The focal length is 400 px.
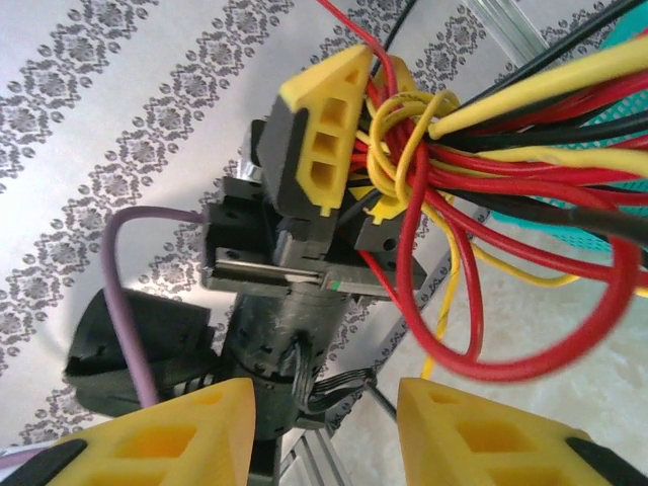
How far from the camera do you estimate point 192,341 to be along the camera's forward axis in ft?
0.674

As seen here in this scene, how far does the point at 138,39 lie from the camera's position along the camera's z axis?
534 mm

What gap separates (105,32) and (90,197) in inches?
8.65

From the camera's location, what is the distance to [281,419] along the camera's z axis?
0.212 meters

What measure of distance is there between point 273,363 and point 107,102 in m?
0.504

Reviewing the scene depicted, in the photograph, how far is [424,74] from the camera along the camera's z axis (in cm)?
66.0

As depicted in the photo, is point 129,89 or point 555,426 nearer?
point 555,426

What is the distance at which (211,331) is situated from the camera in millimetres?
218

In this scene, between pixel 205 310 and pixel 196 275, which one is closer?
pixel 205 310

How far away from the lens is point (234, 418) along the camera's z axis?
7.4 cm

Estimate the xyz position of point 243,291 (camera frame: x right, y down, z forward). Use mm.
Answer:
(-32, 17, 158)

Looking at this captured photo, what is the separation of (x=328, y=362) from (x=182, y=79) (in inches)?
19.62

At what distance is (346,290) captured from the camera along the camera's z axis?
170 millimetres

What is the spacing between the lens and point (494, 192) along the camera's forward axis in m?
0.089

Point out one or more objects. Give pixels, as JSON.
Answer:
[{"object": "knotted wires", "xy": [477, 152]}]

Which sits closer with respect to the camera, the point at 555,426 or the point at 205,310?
the point at 555,426

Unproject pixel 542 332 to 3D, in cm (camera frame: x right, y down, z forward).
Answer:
(24.1, 9.4, 43.7)

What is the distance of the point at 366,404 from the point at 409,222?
1.845ft
